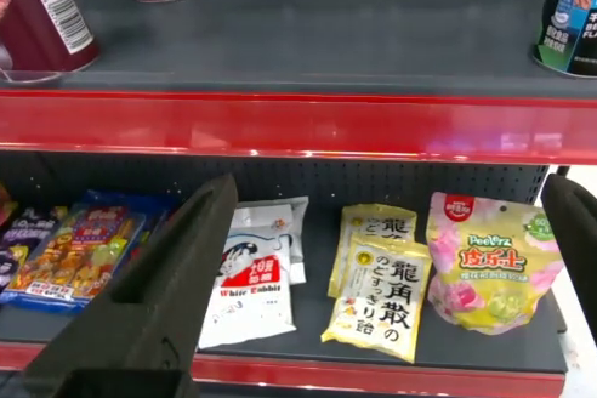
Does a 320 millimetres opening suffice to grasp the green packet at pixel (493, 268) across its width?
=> Yes
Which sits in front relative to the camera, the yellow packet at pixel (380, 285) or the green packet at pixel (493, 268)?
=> The green packet
